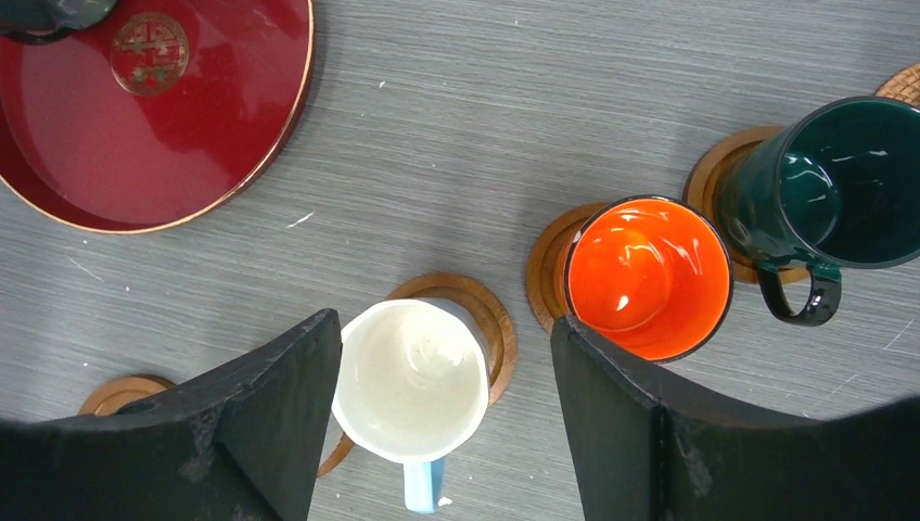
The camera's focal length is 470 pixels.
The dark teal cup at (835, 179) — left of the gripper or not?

no

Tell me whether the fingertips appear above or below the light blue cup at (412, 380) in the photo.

above

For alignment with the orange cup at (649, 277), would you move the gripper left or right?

right

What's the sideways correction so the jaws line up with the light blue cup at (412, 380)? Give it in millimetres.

left 19 mm

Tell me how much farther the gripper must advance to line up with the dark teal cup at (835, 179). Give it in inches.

around 6.0 in

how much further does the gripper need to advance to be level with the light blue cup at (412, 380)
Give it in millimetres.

around 33 mm

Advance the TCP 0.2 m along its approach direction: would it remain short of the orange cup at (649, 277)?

no

